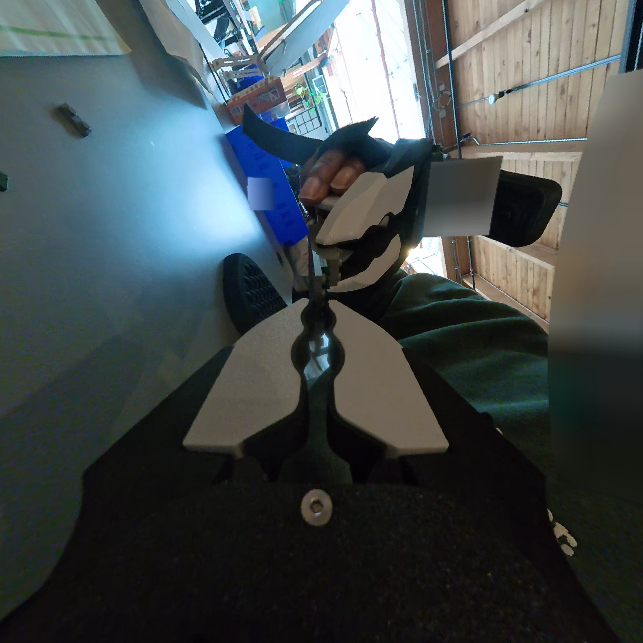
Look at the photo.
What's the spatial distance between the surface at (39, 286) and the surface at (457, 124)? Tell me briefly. It comes to 209.3 inches.
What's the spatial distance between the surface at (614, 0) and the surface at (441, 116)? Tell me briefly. It comes to 93.6 inches.
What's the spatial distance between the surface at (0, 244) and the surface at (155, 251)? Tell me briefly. It comes to 3.7 inches.
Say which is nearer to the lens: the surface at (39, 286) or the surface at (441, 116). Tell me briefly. The nearer one is the surface at (39, 286).
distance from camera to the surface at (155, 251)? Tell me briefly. Estimated at 7.8 inches.
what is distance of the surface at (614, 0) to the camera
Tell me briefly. Its depth is about 81.3 inches.
